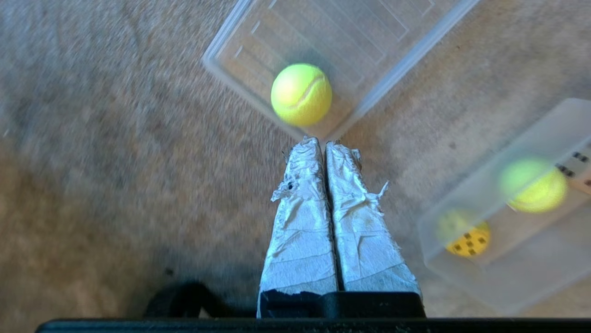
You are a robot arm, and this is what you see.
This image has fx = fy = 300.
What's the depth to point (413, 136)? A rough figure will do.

The camera is 37 cm from point (413, 136).

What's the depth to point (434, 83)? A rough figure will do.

The camera is 34 cm from point (434, 83).

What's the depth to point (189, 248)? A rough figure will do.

The camera is 49 cm from point (189, 248).

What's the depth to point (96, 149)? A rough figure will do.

The camera is 41 cm from point (96, 149).

